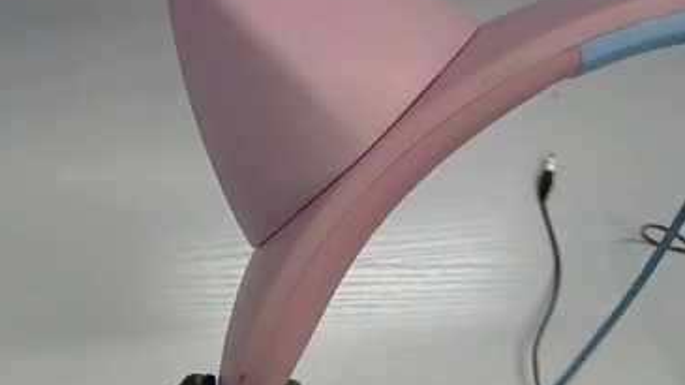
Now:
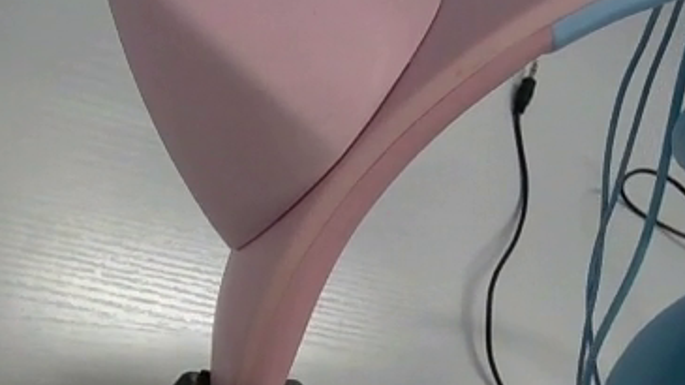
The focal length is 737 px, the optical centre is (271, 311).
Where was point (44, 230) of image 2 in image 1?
out of view
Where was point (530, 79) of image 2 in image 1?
[550, 171]
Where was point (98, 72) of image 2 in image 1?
[232, 277]
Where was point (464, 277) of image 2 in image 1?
[514, 343]
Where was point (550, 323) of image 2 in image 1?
[593, 360]
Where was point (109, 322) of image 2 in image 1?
out of view
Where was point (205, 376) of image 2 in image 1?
on the gripper
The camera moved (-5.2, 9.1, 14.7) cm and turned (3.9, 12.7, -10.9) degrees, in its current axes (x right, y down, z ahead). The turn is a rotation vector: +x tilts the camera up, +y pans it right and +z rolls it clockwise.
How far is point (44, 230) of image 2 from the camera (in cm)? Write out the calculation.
Same point in image 1: out of view, so can't triangulate
Depth ≈ 27.2 cm
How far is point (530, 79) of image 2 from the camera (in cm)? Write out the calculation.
Same point in image 1: (550, 171)
Lens distortion: small
Without the rotation = (550, 171) rotated by (-3.9, -12.7, 10.9) degrees = (389, 265)
Disparity in y = 265 - 79 = 186 px
Pixels from centre = 265 - 311 = -46 px
Depth = (focal length × move down - pixels from centre × move ahead) / disparity = (737 × 9.1 - (-46) × 14.7) / 186 = (6706.7 - (-676.2)) / 186 = 7382.9 / 186 = 39.7 cm
